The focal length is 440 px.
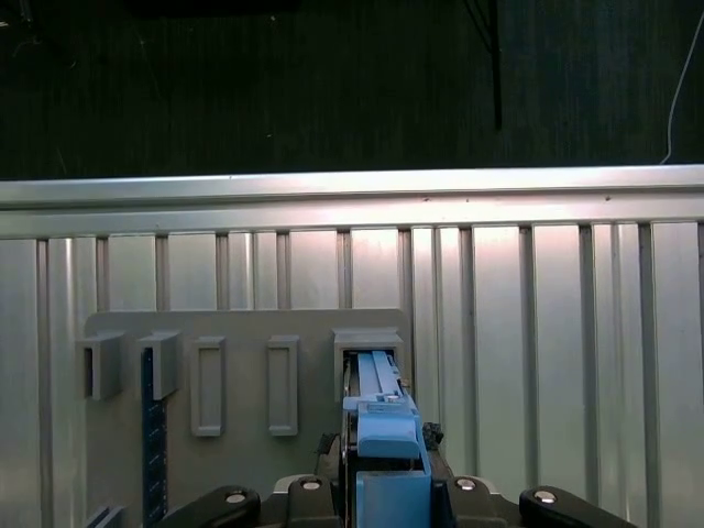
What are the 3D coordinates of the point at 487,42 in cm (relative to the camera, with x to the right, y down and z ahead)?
(32.8, -54.7, 104.2)

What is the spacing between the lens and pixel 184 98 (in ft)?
3.58

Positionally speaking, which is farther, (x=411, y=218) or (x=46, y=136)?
(x=46, y=136)

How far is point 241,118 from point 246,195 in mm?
900

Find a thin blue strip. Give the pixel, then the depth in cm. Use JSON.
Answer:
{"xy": [149, 429], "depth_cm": 25.2}

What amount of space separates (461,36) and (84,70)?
96.3 centimetres

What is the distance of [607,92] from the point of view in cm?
112.2

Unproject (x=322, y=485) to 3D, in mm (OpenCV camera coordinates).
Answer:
(-7, 54, 108)

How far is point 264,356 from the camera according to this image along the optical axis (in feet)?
0.89

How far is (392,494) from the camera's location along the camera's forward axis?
0.385ft

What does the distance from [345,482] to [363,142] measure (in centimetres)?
104.3

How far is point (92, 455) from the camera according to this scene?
27.3 centimetres

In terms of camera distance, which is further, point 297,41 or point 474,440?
point 297,41

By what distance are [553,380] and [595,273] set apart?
0.07 meters

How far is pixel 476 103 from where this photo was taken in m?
1.10

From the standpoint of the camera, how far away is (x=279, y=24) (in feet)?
3.59

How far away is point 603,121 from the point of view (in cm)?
112.0
